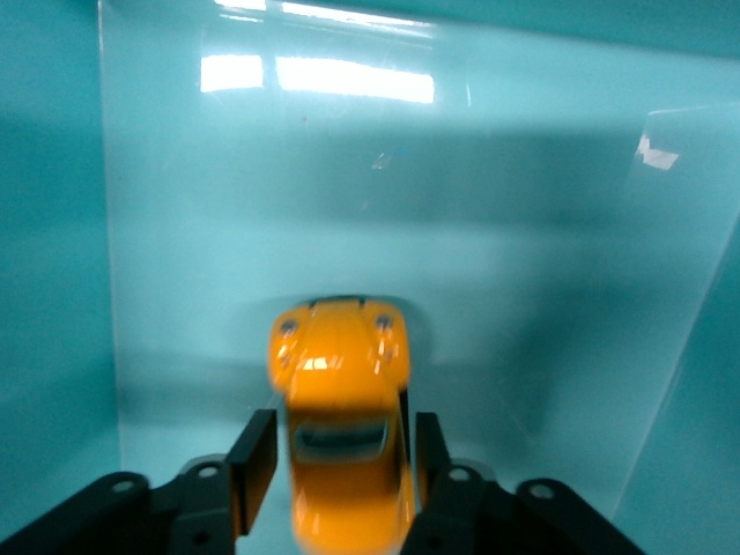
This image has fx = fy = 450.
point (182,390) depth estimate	0.191 meters
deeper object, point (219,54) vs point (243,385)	point (243,385)
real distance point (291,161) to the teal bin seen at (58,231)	0.081 meters
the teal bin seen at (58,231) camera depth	0.147 meters
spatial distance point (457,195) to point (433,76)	0.040 meters
